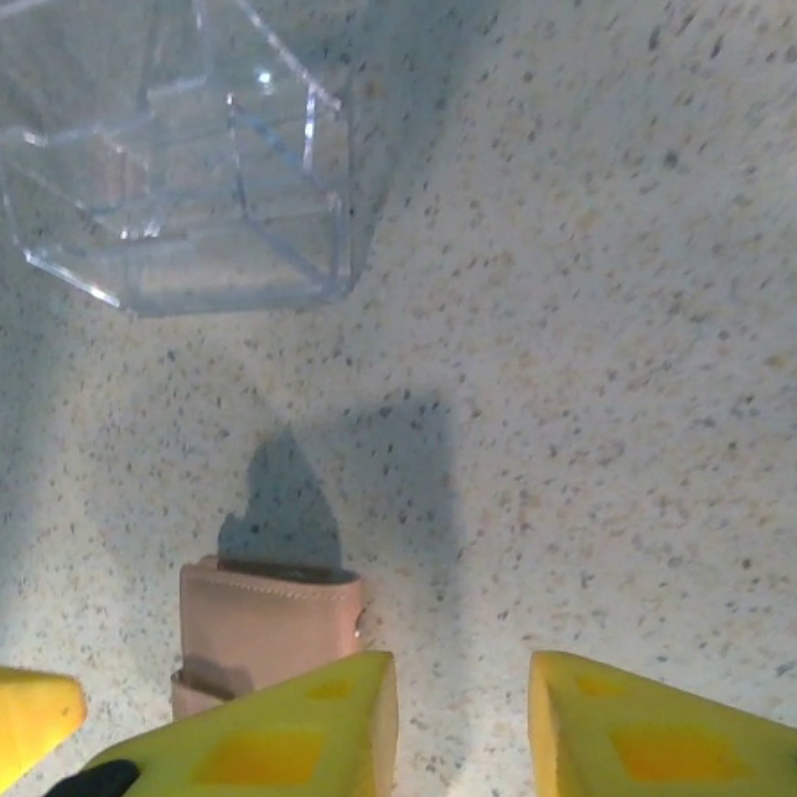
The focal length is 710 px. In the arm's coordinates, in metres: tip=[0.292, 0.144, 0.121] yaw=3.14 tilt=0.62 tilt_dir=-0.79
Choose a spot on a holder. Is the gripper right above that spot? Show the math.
Holder: at (270, 621)
Going straight down, the gripper lands at: (641, 538)
Offset right in the picture ≈ -0.112 m
Offset up in the picture ≈ -0.031 m
Picture right, in the arm's axes = (cos(yaw), sin(yaw)) = (cos(3.14), sin(3.14)) = (-1.000, 0.002)
Picture up, in the arm's axes = (-sin(yaw), cos(yaw)) = (-0.002, -1.000)
Move = offset right * picture right + offset up * picture up = -0.112 * (-1.000, 0.002) + (-0.031) * (-0.002, -1.000) = (0.112, 0.031) m
Goal = tip + move = (0.292, 0.144) + (0.112, 0.031) = (0.404, 0.175) m
Distance to move = sqrt(0.112^2 + 0.031^2) = 0.116 m
Lined up (within 0.02 m)? 0.116 >= 0.02, so no
